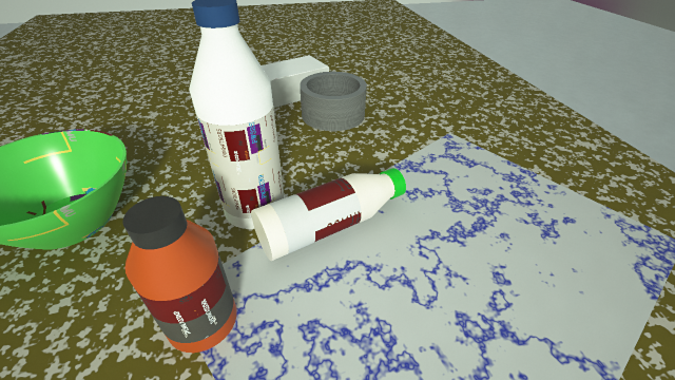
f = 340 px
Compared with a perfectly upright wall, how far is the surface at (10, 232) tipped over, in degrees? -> About 17 deg.
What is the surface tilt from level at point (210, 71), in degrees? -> About 64 deg.
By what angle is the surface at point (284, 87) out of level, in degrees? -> About 90 deg.
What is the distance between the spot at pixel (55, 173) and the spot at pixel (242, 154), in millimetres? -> About 234 millimeters.
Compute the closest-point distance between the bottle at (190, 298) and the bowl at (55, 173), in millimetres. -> About 97 millimeters.
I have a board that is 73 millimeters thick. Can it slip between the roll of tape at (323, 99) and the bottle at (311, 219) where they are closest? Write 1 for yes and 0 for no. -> 1
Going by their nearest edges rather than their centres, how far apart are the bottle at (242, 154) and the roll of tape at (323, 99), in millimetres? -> About 140 millimeters.
